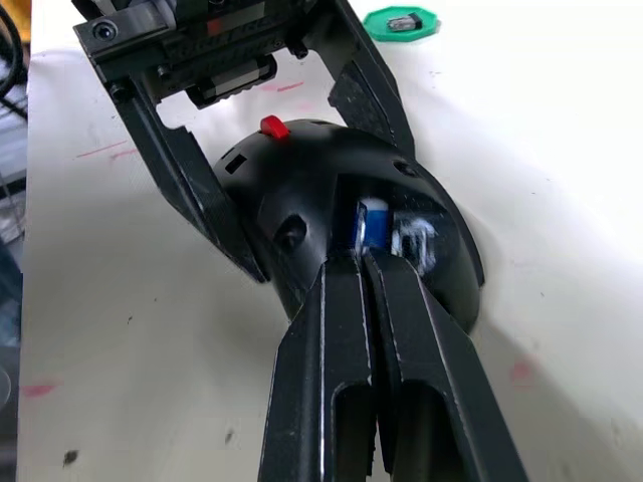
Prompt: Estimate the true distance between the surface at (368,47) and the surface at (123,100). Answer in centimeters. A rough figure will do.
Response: 8 cm

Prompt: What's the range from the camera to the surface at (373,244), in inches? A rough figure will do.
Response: 4 in

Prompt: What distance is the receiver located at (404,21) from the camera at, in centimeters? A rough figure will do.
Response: 24 cm

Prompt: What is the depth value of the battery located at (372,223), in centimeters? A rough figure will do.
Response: 10 cm

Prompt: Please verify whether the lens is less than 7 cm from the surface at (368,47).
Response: No

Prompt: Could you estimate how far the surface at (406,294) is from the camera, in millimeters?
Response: 72 mm

